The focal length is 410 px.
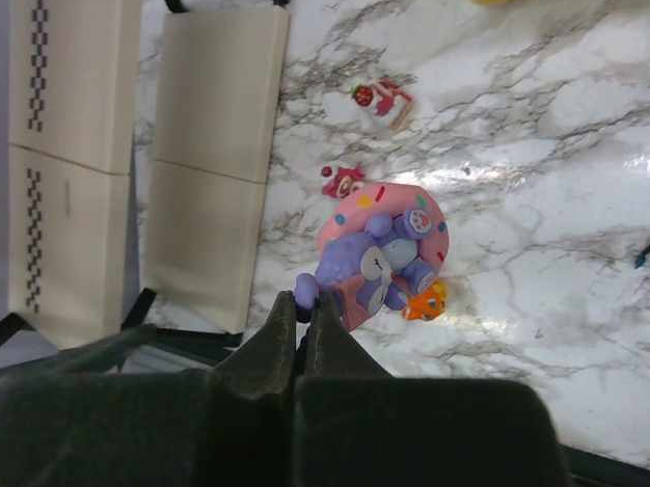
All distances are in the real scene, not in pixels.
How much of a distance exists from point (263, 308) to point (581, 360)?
0.409m

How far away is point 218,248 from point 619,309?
0.504m

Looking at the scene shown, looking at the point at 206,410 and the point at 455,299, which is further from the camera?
the point at 455,299

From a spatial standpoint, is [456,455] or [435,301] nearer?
[456,455]

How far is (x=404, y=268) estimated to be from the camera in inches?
7.01

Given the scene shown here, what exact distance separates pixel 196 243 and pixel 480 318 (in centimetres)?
43.5

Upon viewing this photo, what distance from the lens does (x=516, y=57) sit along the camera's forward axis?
401 mm

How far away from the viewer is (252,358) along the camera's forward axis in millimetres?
85

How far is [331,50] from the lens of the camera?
0.515m

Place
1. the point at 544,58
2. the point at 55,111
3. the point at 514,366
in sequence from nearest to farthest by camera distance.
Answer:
the point at 544,58, the point at 514,366, the point at 55,111

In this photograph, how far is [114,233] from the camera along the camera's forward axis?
1.354 feet

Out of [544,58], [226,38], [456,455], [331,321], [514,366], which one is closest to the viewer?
[456,455]

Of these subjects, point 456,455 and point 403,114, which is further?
point 403,114

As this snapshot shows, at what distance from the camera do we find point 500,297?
42.7cm

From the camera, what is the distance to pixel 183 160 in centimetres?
65.0

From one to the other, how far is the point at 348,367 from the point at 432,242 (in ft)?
0.378

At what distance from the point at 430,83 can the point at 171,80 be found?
42.0 cm

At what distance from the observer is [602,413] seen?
15.10 inches

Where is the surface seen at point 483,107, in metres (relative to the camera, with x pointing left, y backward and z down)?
(-0.164, -0.422, -0.141)

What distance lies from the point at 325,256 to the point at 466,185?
0.321 meters

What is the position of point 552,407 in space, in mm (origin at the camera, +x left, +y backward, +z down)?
(-231, -407, 166)

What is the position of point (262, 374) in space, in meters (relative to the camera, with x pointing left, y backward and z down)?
(0.012, -0.076, 0.024)

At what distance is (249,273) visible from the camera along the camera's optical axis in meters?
0.607
